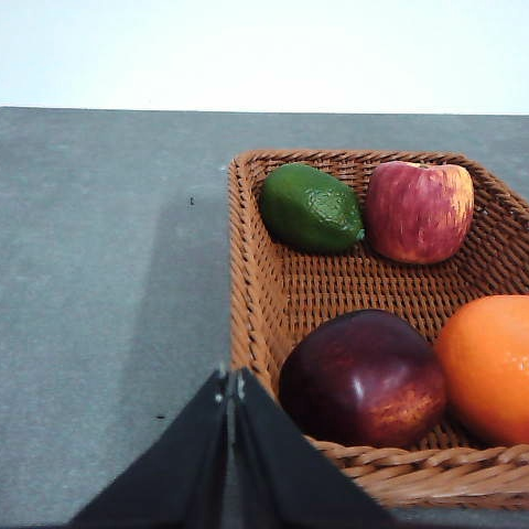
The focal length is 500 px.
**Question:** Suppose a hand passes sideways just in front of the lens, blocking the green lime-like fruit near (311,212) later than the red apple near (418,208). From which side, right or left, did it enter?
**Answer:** right

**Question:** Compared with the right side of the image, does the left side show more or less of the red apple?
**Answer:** less

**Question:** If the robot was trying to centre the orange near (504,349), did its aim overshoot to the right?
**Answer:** no

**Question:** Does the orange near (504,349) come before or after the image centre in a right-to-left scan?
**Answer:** before

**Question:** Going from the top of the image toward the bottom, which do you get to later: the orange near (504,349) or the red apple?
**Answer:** the orange

